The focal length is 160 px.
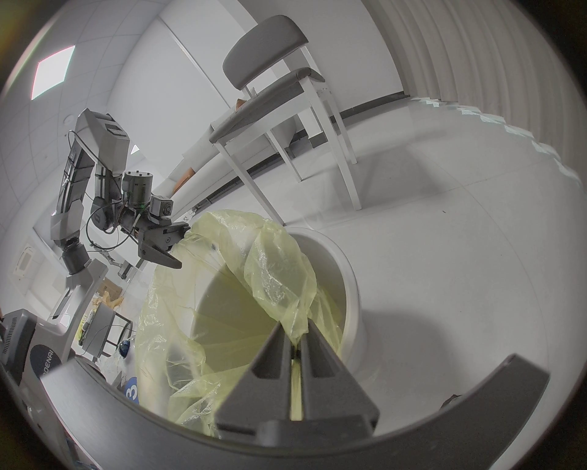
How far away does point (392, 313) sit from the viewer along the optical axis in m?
0.267

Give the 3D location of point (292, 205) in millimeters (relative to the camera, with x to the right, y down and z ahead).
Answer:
(-2, -144, 763)

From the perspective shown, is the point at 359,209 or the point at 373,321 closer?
the point at 373,321

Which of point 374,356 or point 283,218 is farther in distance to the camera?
point 283,218

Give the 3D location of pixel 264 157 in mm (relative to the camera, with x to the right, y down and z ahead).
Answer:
(-253, -705, 1333)

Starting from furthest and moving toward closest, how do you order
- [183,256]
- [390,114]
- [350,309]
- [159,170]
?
1. [159,170]
2. [390,114]
3. [183,256]
4. [350,309]

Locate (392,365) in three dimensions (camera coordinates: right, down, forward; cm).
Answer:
(18.0, 23.4, 20.2)

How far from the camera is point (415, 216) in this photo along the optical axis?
0.375 metres

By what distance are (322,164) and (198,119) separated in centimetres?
202.2

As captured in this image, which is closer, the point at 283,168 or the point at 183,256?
the point at 183,256

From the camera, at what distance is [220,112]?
5.321ft

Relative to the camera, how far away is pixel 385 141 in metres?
0.742

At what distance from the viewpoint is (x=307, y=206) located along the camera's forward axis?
69.2 centimetres

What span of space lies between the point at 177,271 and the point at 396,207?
22.08 inches

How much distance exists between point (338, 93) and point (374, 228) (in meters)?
1.902

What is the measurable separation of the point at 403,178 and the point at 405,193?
0.094 meters

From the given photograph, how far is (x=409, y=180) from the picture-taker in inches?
18.41

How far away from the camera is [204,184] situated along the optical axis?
156.9cm

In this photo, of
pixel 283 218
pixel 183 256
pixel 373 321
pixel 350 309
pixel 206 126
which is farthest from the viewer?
pixel 206 126

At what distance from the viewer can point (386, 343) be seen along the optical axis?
23.5 centimetres

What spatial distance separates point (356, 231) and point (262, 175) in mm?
1246

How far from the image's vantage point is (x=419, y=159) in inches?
19.86

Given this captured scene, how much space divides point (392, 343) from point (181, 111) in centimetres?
296.1
